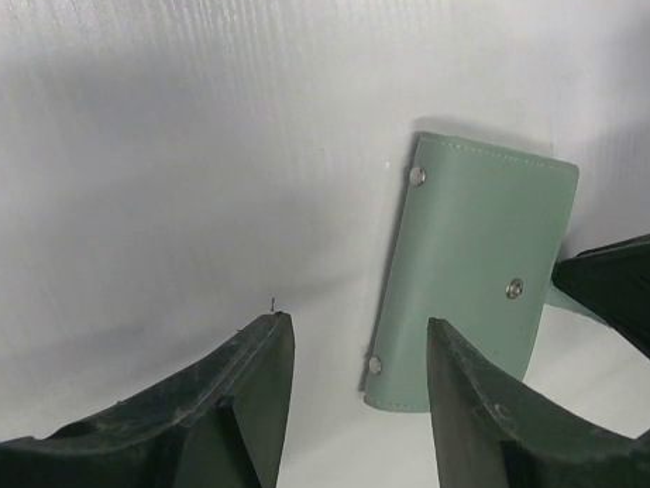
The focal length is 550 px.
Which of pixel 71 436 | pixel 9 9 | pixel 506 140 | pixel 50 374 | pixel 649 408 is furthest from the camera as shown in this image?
pixel 649 408

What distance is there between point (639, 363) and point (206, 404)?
0.990 feet

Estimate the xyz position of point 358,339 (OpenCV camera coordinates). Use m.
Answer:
(0.013, 0.036, 0.207)

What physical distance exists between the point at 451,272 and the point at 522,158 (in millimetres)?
50

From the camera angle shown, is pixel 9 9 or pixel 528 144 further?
pixel 528 144

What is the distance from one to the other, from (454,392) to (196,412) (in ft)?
0.14

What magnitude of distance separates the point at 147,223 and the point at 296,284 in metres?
0.05

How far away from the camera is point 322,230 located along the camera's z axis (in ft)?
0.62

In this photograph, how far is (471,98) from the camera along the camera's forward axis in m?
0.20

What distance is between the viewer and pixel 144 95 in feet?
0.51

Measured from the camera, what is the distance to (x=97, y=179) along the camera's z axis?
0.506ft

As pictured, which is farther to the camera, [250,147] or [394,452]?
[394,452]

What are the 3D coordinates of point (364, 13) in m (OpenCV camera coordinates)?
(0.013, -0.073, 0.177)

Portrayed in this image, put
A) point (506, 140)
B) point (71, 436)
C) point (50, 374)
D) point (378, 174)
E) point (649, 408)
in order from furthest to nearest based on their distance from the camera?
1. point (649, 408)
2. point (506, 140)
3. point (378, 174)
4. point (50, 374)
5. point (71, 436)

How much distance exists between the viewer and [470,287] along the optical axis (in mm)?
204

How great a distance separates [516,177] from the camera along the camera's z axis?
0.653 feet

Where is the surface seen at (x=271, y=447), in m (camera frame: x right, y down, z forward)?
(-0.011, 0.043, 0.116)

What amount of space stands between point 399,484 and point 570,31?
204 mm

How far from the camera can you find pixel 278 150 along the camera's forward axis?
17.5 centimetres

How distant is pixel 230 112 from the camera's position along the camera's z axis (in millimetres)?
166

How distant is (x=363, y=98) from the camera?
7.22 inches

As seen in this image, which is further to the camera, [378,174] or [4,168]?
[378,174]

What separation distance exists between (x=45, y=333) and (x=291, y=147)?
0.289ft
